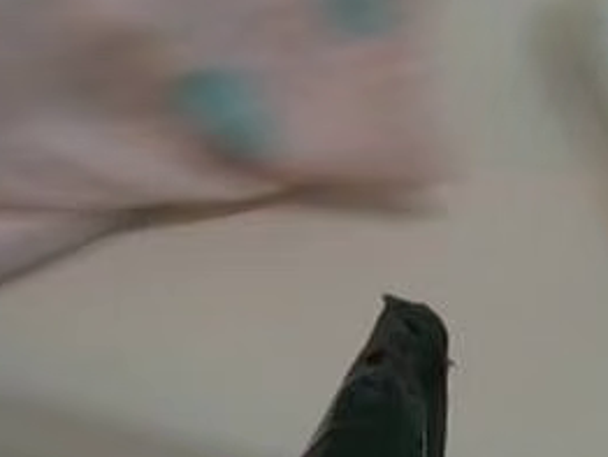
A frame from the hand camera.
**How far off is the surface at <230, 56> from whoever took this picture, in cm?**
32.7 cm

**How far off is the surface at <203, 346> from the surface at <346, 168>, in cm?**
8.6 cm

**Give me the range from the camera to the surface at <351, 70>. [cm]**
32.6 cm

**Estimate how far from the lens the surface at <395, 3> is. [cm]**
31.5 cm

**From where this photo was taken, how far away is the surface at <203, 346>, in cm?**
36.2 cm

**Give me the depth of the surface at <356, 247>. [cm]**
37.1 cm

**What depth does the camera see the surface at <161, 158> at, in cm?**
35.8 cm

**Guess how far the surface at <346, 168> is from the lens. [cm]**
34.6 cm

